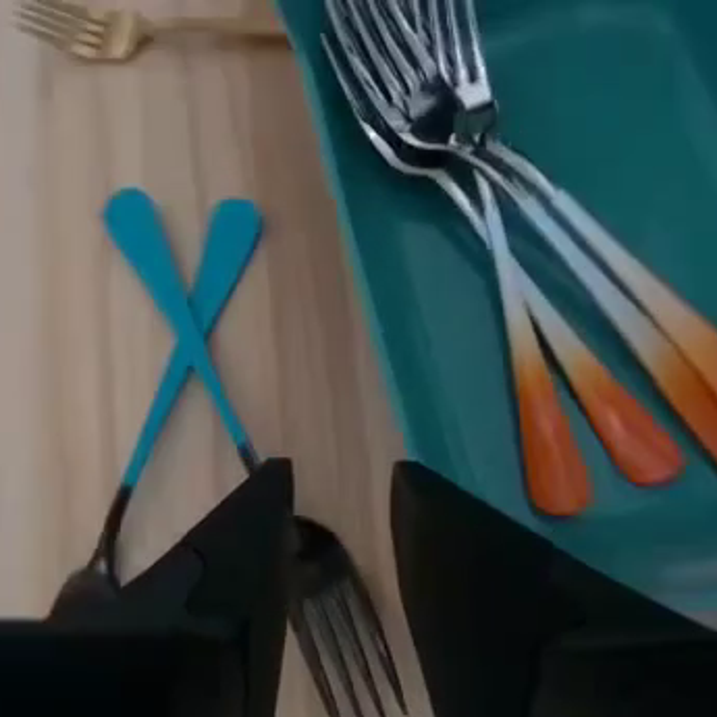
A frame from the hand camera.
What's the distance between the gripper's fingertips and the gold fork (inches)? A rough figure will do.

10

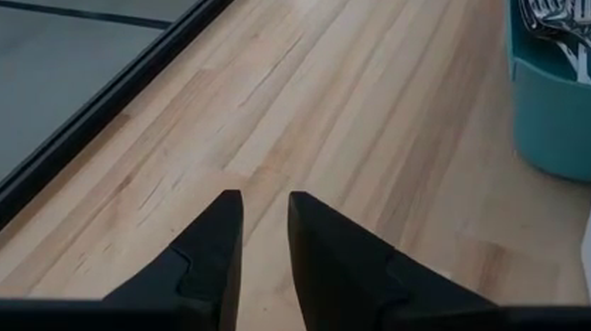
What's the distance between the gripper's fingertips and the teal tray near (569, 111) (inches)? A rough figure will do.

8

